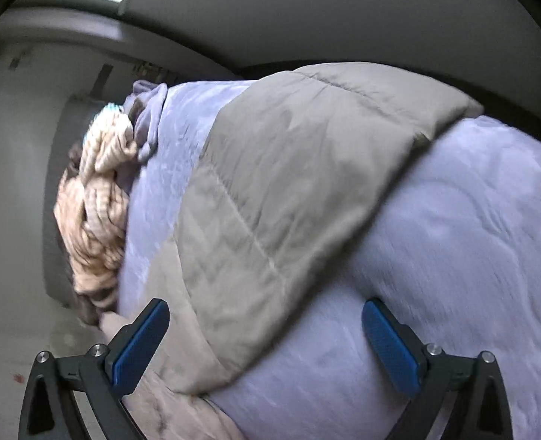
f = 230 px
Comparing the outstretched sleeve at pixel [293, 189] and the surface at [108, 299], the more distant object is the surface at [108, 299].
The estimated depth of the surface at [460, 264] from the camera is 62 millimeters.
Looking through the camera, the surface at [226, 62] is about 998 millimeters away.
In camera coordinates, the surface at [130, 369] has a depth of 58 millimeters.
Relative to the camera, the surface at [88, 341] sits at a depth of 1524 millimeters.
